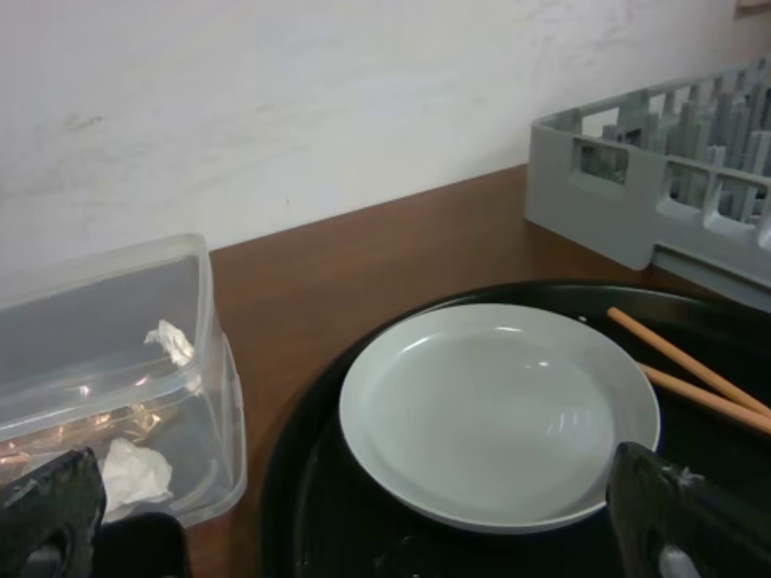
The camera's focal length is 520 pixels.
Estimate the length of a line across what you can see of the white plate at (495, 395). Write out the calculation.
Actual size ≈ 18.2 cm
Edge pixels: (341, 419), (659, 419)
Size in the image = 659 - 341 = 318 px
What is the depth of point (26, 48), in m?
0.475
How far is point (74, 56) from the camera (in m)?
0.491
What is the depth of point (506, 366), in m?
0.367
